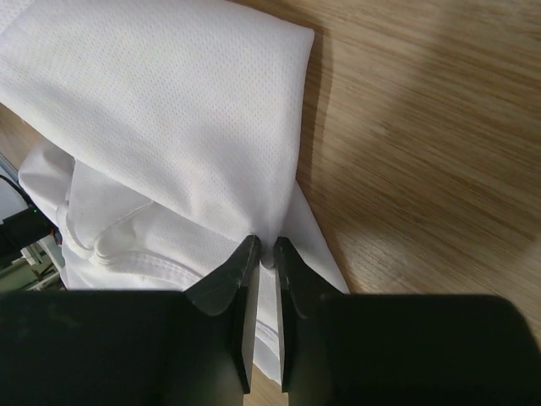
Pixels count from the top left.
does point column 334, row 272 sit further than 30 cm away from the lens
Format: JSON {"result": false}
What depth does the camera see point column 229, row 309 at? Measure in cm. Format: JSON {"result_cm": 6.5}
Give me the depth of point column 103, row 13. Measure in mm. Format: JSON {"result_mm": 108}
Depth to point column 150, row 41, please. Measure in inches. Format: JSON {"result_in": 4.3}
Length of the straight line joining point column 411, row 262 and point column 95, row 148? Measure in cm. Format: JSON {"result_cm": 13.2}
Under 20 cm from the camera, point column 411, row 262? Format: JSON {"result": true}
